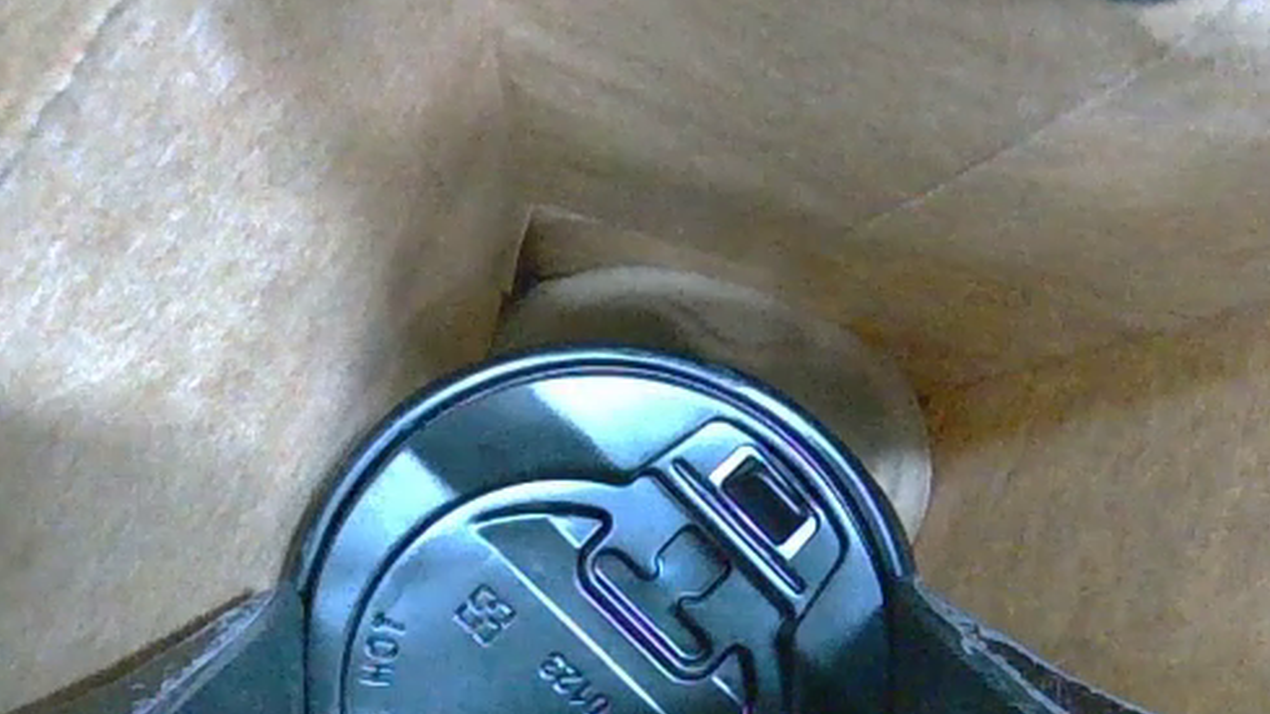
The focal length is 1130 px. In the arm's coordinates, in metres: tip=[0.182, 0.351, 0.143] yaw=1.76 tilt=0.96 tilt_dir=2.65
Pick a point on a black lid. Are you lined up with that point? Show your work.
Black lid: at (601, 559)
Going straight down, the gripper lands at: (595, 612)
Offset right in the picture ≈ 0.001 m
Offset up in the picture ≈ 0.008 m
Picture right, in the arm's axes = (cos(yaw), sin(yaw)) = (cos(1.76), sin(1.76)) = (-0.188, 0.982)
Picture up, in the arm's axes = (-sin(yaw), cos(yaw)) = (-0.982, -0.188)
Move = offset right × picture right + offset up × picture up = 0.001 × (-0.188, 0.982) + 0.008 × (-0.982, -0.188) = (-0.008, -0.001) m
New position = tip + move = (0.182, 0.351) + (-0.008, -0.001) = (0.174, 0.350) m
Length of the move = √((-0.008)² + (-0.001)²) = 0.008 m
Lined up (within 0.02 m)? 0.008 < 0.02, so yes
